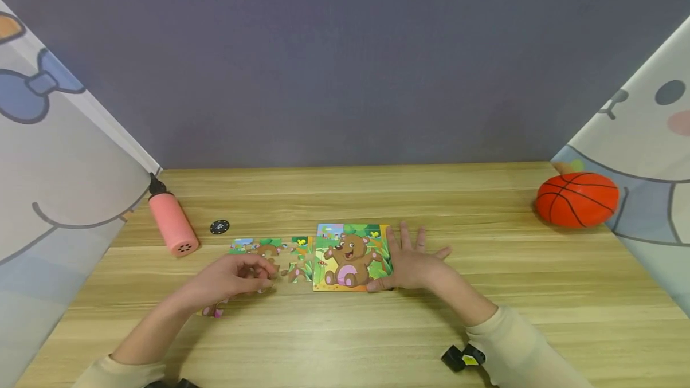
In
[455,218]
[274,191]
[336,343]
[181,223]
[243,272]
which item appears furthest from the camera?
[274,191]

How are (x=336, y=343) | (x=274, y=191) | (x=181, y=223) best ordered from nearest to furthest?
(x=336, y=343)
(x=181, y=223)
(x=274, y=191)

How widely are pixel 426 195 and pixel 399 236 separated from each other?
0.152 meters

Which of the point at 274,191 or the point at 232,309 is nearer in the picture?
the point at 232,309

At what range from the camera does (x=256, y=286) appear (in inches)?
15.69

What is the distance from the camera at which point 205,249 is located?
500 millimetres

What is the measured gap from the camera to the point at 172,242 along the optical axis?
46.6 centimetres

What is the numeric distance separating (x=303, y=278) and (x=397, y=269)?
16.6cm

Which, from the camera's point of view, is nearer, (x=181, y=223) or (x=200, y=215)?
(x=181, y=223)

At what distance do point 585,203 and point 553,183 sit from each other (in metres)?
0.061

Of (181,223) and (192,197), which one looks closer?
(181,223)

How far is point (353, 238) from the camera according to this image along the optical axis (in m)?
0.512

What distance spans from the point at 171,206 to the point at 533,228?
2.423 feet

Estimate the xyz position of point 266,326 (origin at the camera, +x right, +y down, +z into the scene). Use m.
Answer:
(-0.124, 0.231, 0.406)

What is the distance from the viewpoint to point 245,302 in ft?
1.409

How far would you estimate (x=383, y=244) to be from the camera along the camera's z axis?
1.651ft

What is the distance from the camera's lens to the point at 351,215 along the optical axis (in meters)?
0.551

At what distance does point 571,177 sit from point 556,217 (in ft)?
0.281

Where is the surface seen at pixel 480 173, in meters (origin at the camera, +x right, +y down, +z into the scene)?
(0.343, -0.057, 0.654)

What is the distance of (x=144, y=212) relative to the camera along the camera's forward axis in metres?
0.552

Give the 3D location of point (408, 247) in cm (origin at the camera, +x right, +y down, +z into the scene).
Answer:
(11.5, 10.8, 47.0)

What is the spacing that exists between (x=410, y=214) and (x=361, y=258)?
156 millimetres

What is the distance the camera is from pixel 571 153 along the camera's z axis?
2.007ft
